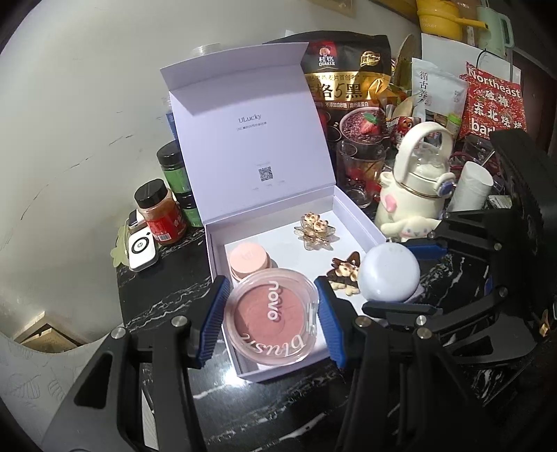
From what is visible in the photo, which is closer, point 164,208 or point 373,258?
point 373,258

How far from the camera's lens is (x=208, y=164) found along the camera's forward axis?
0.296m

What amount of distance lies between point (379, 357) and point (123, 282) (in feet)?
1.352

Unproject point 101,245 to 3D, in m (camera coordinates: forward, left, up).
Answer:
(0.404, 0.423, -0.058)

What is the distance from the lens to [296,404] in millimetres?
172

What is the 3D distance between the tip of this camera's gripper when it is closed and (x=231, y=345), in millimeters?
112

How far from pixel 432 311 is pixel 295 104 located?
328 mm

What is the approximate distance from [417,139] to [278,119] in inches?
8.10

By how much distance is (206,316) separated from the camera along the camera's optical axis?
3.16 inches

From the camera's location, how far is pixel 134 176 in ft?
1.270

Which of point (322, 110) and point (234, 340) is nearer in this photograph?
point (234, 340)

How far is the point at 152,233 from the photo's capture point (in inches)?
13.81

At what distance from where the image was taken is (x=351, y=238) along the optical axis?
12.94 inches

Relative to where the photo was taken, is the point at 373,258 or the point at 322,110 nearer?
the point at 373,258

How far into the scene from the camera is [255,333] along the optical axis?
0.322ft

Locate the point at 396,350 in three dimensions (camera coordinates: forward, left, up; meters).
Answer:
(0.061, -0.048, -0.049)

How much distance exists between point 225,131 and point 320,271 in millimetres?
248

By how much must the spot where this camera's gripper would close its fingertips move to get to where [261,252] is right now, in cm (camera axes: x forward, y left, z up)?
(15.0, 1.3, -0.5)

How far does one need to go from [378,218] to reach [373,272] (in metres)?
0.188

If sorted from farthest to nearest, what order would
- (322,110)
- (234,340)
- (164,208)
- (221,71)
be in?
(322,110)
(164,208)
(221,71)
(234,340)

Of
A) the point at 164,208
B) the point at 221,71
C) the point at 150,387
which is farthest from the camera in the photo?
the point at 164,208

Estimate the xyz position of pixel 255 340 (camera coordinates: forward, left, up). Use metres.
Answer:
(0.096, 0.008, -0.060)

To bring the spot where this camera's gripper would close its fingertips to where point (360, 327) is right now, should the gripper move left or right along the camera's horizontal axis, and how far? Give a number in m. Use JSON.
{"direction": "right", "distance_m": 0.035}

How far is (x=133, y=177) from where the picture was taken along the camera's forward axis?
1.265 feet

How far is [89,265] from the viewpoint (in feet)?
1.321

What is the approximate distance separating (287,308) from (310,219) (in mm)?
218

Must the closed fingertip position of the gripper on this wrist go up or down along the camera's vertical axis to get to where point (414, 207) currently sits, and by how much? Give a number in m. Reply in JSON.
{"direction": "up", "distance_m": 0.054}
